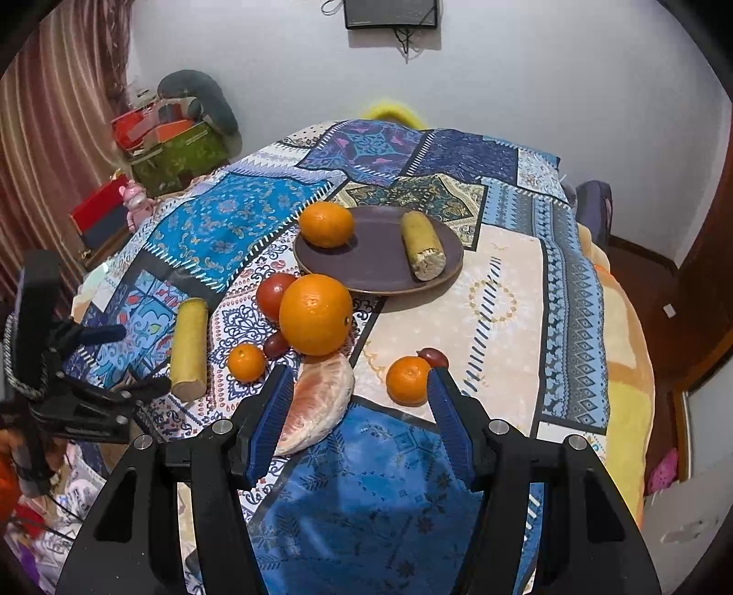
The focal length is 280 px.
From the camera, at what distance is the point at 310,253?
31.4cm

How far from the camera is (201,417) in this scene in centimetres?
20.1

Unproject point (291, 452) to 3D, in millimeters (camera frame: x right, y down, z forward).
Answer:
(-47, 105, 176)

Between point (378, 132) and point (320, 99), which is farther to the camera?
point (320, 99)

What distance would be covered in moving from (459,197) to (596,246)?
277mm

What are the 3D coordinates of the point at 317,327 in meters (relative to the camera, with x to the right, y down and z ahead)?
(-0.030, 0.017, 0.208)

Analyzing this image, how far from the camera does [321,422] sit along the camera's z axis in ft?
0.61

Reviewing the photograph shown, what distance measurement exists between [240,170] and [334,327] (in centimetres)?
46.9

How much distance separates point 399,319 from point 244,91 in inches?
62.61

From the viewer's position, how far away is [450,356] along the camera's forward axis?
0.24 m

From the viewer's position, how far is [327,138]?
1.716 ft

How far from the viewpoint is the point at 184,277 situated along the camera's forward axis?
0.31 m

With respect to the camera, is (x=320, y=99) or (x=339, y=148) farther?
(x=320, y=99)

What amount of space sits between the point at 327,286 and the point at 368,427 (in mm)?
112

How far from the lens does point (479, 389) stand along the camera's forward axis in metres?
0.21

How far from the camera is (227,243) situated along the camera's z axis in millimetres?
355

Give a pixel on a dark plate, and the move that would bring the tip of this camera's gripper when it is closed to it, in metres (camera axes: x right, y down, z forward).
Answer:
(380,270), offset (0.023, -0.071, 0.174)

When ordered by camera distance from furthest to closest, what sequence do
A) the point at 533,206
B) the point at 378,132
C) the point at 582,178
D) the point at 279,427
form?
the point at 582,178
the point at 378,132
the point at 533,206
the point at 279,427

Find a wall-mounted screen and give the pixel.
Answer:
(392, 13)
